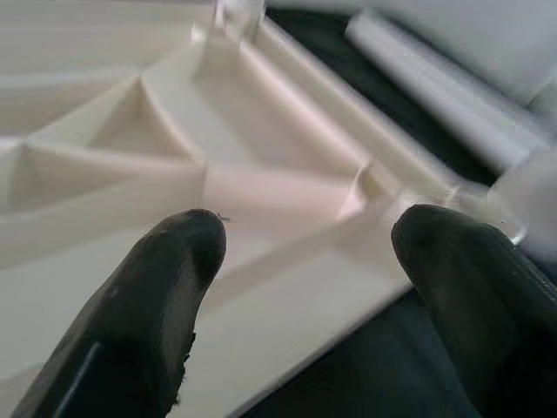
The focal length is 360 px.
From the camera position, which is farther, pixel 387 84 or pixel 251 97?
pixel 387 84

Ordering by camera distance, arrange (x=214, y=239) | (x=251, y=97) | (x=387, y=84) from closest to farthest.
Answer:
(x=214, y=239) < (x=251, y=97) < (x=387, y=84)

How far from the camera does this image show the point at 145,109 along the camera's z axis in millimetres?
257

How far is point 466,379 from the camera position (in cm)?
6.8

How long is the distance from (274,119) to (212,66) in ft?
0.275

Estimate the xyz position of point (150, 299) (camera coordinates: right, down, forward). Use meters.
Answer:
(-0.022, 0.015, 0.060)

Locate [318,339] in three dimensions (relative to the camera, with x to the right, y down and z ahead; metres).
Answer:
(0.018, 0.064, 0.174)

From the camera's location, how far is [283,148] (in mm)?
272

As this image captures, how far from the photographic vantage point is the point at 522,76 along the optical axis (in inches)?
32.46

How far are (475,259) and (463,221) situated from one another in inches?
0.53

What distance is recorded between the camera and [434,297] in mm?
80

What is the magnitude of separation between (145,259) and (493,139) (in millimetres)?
368

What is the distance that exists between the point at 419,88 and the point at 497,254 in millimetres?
374

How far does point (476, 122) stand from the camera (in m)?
0.356

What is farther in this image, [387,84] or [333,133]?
[387,84]

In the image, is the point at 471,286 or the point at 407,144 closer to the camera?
the point at 471,286

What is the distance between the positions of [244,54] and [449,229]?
0.999 feet

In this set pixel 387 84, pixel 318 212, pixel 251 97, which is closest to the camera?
pixel 318 212

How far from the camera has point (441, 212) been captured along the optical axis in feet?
0.284

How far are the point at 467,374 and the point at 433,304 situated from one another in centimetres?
1.6

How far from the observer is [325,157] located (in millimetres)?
276

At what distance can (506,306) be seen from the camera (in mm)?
60

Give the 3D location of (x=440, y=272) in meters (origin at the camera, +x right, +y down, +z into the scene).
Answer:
(0.035, 0.014, 0.078)
